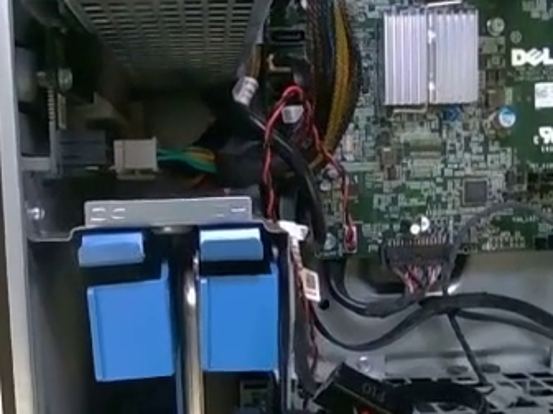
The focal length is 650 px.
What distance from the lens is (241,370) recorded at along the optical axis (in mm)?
174

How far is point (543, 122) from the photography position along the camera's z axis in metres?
0.325

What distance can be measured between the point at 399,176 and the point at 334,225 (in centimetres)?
3.9

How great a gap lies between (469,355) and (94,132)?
8.41 inches

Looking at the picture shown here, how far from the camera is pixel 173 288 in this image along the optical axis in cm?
18.0

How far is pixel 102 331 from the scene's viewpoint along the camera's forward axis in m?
0.169

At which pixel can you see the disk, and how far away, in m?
(130,331), 0.170 m

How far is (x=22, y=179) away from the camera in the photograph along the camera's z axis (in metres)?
0.163

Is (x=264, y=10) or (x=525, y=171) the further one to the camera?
(x=525, y=171)

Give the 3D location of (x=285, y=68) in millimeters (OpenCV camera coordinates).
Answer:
(4, -63, 304)

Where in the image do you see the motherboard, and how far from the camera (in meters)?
[520, 94], 0.323 meters

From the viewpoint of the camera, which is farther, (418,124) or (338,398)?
(418,124)

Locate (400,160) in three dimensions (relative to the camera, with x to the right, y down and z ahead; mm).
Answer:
(58, -22, 317)

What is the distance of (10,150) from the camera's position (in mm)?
155

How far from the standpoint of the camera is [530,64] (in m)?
0.323

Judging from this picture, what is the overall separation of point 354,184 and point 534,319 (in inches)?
4.53

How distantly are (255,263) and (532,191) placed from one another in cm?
19.8

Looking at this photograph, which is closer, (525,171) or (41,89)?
(41,89)

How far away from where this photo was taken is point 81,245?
0.170 m
